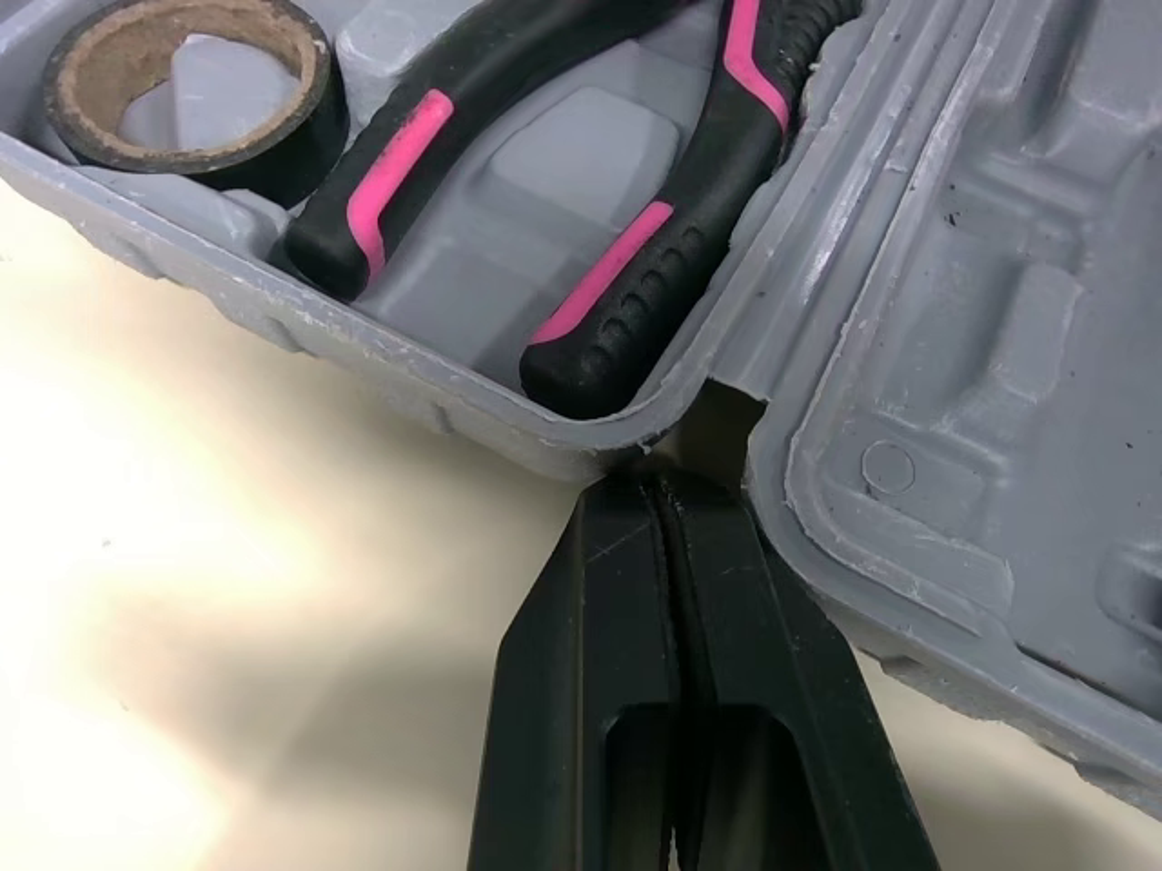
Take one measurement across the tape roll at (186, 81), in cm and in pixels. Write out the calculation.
Real size ≈ 4.1 cm
Endpoints: (53, 53), (348, 116)
Size in pixels = √((348 − 53)² + (116 − 53)²) = 302 px
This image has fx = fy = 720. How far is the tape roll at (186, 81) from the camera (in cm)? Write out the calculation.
Depth = focal length × real size / size in pixels = 720 × 4.1 / 302 = 9.8 cm
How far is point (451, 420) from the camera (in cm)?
9.0
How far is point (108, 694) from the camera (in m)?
0.09
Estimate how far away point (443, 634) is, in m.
0.09
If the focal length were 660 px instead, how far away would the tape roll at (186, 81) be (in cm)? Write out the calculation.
Depth = focal length × real size / size in pixels = 660 × 4.1 / 302 = 9.0 cm
